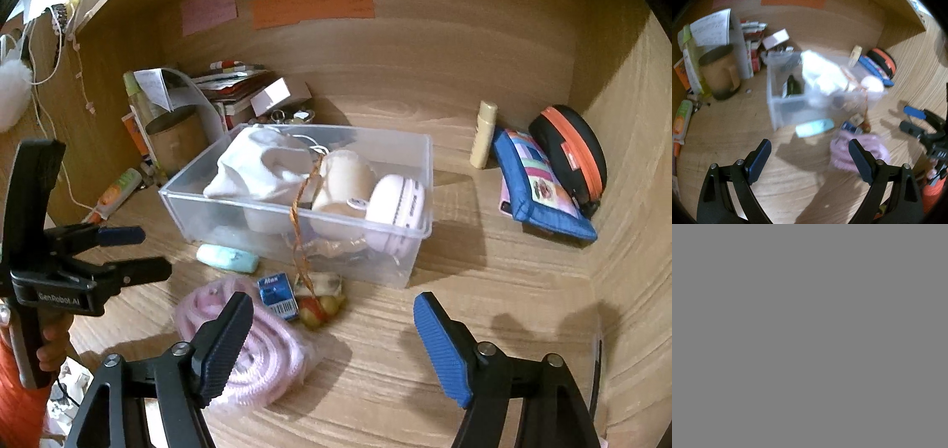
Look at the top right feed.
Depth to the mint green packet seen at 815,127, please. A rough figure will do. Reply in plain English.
That's 0.18 m.
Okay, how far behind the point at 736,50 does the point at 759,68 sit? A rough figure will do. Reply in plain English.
0.09 m farther.
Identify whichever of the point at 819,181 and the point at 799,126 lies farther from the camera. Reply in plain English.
The point at 799,126 is further away.
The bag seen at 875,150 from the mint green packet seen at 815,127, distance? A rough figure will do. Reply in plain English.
Approximately 0.12 m.
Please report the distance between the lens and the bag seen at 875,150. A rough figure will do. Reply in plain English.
Close to 0.15 m.
